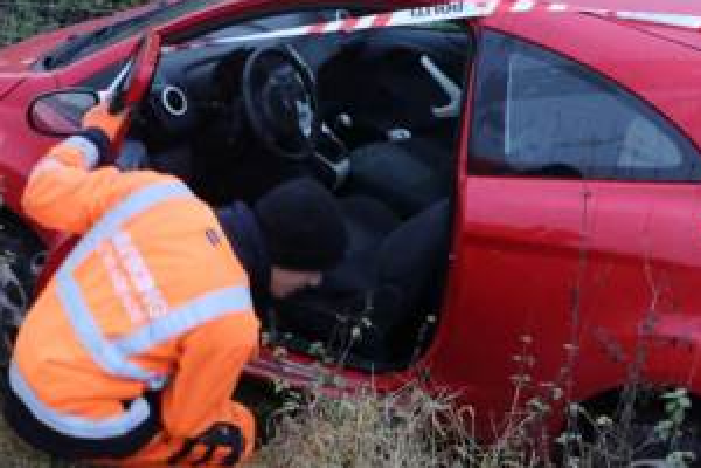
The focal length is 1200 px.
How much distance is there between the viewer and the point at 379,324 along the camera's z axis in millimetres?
3699

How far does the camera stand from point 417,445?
330 centimetres

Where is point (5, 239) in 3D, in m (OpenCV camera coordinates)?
(-1.19, 0.02, 4.11)

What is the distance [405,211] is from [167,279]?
168 centimetres

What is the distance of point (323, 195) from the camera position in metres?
2.96

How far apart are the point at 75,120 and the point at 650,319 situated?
199 cm

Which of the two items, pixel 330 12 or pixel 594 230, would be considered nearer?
pixel 594 230

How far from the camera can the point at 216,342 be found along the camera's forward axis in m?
2.86

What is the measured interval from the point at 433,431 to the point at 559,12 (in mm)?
1255

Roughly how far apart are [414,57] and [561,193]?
4.42ft

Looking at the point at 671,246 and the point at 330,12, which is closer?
the point at 671,246

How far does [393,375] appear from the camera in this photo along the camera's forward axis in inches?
144

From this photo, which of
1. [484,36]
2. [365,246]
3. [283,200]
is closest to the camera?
[283,200]

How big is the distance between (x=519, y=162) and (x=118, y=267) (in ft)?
3.90

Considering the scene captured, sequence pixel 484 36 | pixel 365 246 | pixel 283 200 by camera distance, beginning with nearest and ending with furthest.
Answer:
1. pixel 283 200
2. pixel 484 36
3. pixel 365 246

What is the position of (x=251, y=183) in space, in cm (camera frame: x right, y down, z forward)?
(-33, -17, 397)

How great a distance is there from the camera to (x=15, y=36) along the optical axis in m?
6.85

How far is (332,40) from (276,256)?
162 cm

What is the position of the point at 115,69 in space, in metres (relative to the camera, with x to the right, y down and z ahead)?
(-0.79, -0.55, 4.05)

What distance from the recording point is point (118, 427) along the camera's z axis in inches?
116

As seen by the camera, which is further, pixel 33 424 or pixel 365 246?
pixel 365 246

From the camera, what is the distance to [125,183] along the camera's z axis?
3.14 m

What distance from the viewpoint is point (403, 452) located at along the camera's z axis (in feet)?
10.8
